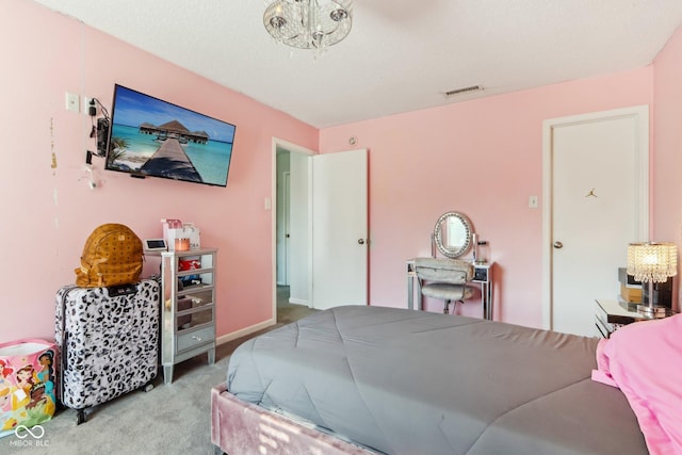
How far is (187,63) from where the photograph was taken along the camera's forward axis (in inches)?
98.6

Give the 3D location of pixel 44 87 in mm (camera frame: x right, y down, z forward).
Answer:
(-1798, -846, 1875)

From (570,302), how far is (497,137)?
1.72 meters

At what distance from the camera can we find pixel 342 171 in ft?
13.0

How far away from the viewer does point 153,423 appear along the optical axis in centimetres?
175

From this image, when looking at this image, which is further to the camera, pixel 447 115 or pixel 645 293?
pixel 447 115

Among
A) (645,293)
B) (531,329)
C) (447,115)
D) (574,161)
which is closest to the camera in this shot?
(531,329)

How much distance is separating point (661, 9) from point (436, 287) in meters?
2.40

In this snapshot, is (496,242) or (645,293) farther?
(496,242)

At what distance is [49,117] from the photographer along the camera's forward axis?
190 centimetres

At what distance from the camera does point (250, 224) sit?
10.6 feet

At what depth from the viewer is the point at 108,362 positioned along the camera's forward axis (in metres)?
1.86

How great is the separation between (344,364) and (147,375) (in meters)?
1.60

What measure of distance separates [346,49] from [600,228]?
8.79ft

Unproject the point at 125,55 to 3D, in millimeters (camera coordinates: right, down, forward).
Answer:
(-1549, -1231, 2221)

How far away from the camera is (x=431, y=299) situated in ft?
11.5

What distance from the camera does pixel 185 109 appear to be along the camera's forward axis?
2393 millimetres

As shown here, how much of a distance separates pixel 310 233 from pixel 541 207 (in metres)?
2.67

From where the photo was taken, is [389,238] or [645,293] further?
[389,238]

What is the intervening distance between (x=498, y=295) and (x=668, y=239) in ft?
4.41

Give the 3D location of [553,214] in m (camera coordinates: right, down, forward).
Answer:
(2.02, -0.12, 2.94)

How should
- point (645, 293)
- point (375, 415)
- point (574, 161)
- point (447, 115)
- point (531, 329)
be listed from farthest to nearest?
point (447, 115) → point (574, 161) → point (645, 293) → point (531, 329) → point (375, 415)

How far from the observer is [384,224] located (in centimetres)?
379
